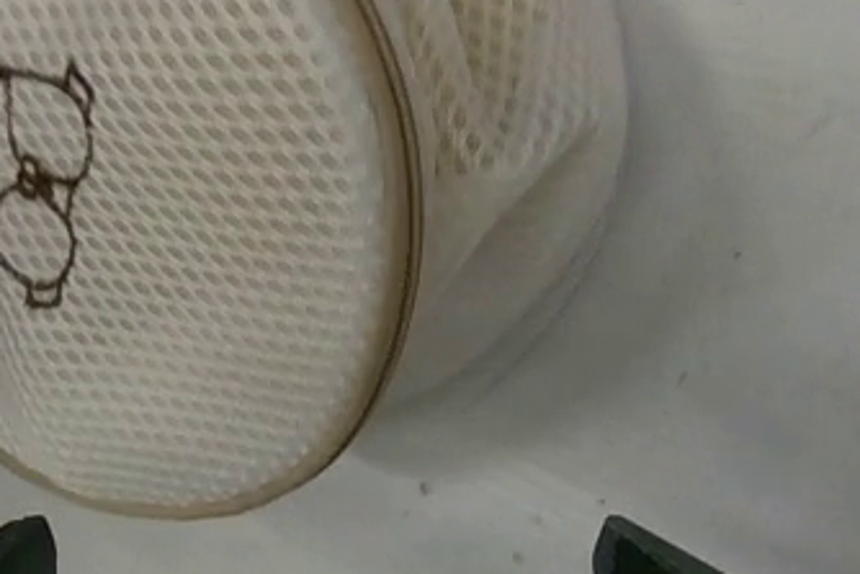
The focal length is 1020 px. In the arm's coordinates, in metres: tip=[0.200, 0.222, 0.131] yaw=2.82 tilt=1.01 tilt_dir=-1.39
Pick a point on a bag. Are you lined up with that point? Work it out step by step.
Bag: pixel (222, 86)
Where the gripper would land, going straight down: (627, 451)
Gap right in the picture ≈ -0.033 m
Gap up in the picture ≈ 0.071 m
Picture right, in the arm's axes = (cos(yaw), sin(yaw)) = (cos(2.82), sin(2.82)) = (-0.949, 0.316)
Picture up, in the arm's axes = (-sin(yaw), cos(yaw)) = (-0.316, -0.949)
Move = gap right * picture right + gap up * picture up = -0.033 * (-0.949, 0.316) + 0.071 * (-0.316, -0.949) = (0.009, -0.078) m
New position = tip + move = (0.200, 0.222) + (0.009, -0.078) = (0.209, 0.144) m
Distance to move = sqrt(0.009^2 + (-0.078)^2) = 0.079 m
Lined up (within 0.02 m)? 0.079 >= 0.02, so no
